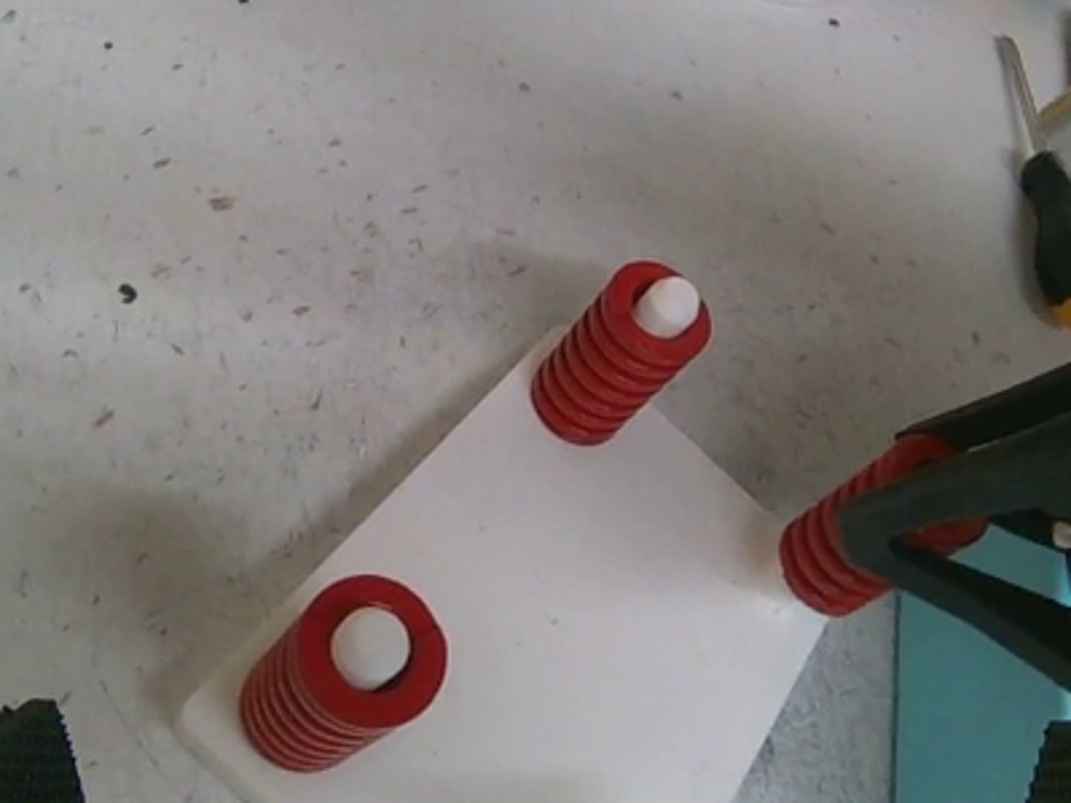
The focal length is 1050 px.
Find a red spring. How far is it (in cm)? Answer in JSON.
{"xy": [607, 366], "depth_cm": 27.2}
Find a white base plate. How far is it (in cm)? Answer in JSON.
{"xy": [621, 619], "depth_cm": 28.7}
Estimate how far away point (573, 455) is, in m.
0.304
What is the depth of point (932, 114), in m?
0.502
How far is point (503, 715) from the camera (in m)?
0.261
